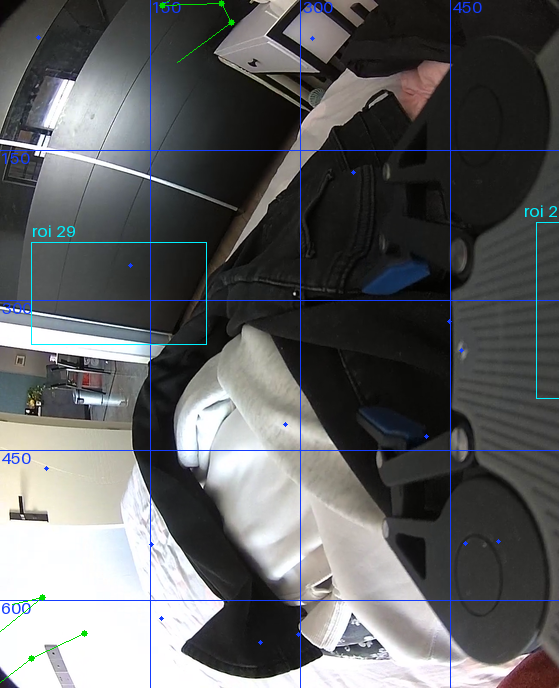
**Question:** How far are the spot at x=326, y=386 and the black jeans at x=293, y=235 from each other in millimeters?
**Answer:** approximately 130 millimetres

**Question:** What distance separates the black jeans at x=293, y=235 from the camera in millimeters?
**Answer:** approximately 253 millimetres

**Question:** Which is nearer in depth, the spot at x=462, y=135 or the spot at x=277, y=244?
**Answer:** the spot at x=462, y=135

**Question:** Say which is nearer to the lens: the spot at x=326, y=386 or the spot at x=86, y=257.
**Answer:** the spot at x=326, y=386

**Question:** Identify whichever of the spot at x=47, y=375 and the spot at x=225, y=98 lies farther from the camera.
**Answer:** the spot at x=47, y=375

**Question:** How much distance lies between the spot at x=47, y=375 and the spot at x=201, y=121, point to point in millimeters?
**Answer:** approximately 3608 millimetres

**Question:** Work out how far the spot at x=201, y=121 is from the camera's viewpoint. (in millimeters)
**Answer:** approximately 1093 millimetres

